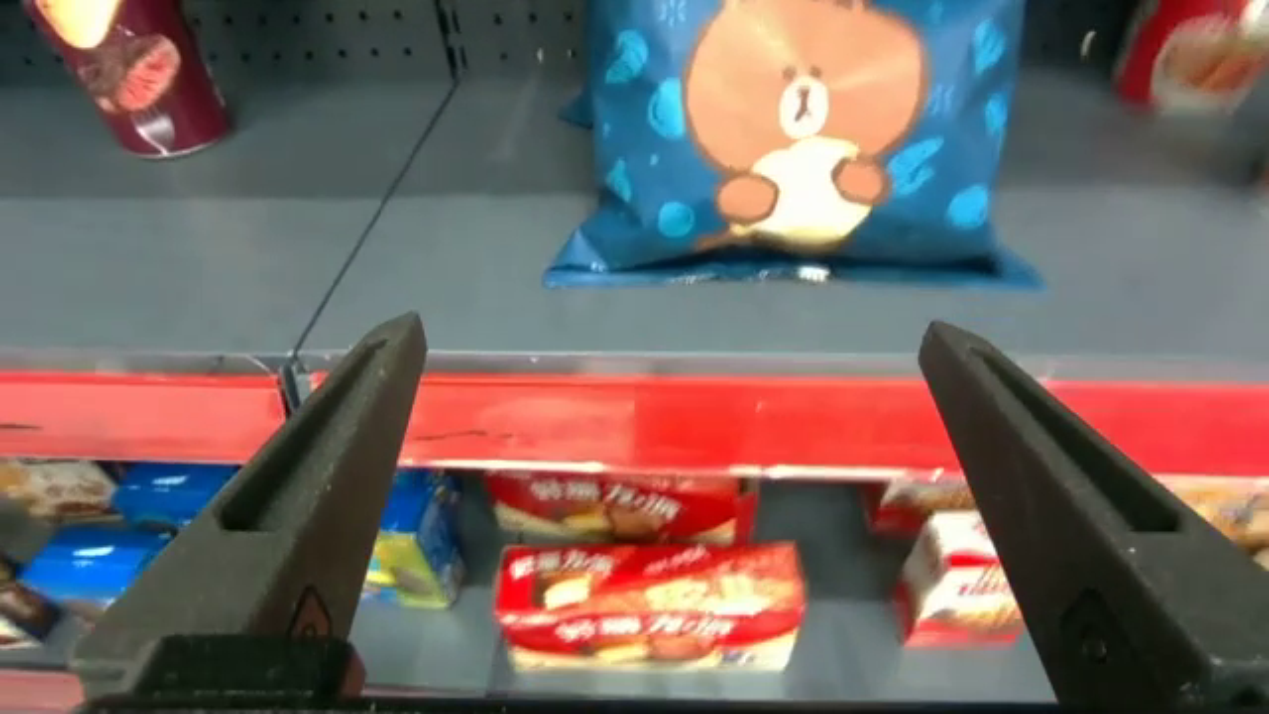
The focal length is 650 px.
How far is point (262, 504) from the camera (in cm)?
7.9
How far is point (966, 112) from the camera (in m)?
0.24
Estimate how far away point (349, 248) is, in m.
0.32
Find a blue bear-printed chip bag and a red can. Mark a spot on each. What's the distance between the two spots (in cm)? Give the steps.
Blue bear-printed chip bag: pixel (800, 118), depth ≈ 24.2 cm
Red can: pixel (125, 46), depth ≈ 37.0 cm
Gap in the image plane ≈ 36.6 cm
Depth gap = 37.0 - 24.2 = 12.8 cm
Straight-line distance = sqrt(gap in the image plane^2 + depth gap^2) = sqrt(36.6^2 + 12.8^2) = 38.8 cm
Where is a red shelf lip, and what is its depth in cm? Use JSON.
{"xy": [76, 415], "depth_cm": 28.0}
